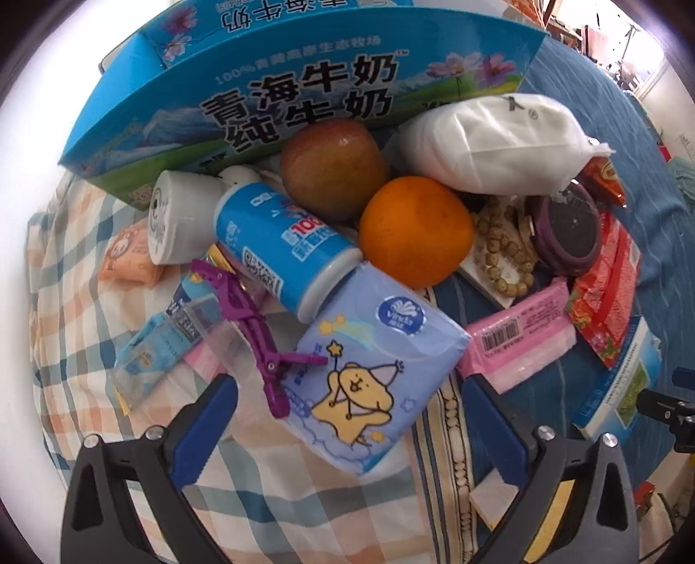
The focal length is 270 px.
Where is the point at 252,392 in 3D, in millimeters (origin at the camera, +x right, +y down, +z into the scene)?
(-63, 68, 168)

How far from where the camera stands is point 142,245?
0.19m

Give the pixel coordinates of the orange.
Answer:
(415, 232)

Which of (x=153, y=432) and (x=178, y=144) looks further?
(x=178, y=144)

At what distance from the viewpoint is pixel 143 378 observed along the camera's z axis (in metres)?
0.17

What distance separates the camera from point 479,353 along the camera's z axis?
0.485 feet

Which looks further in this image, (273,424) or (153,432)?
(273,424)

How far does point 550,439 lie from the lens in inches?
2.12

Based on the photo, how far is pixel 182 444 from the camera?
2.43 inches

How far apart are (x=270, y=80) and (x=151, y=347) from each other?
21.1 centimetres

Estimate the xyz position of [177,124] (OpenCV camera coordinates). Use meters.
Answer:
(-0.109, -0.112, 0.125)

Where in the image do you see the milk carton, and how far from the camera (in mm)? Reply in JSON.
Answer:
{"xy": [278, 91], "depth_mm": 131}

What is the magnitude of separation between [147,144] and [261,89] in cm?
9.0

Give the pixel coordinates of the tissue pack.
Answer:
(374,369)

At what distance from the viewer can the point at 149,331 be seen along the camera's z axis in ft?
0.57

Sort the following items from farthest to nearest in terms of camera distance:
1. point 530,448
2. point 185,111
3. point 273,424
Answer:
point 273,424
point 185,111
point 530,448

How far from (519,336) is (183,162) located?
27.8 centimetres

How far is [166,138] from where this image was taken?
133 millimetres

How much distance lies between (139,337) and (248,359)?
0.343 feet

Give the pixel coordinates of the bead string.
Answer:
(500, 252)

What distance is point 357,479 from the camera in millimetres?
151
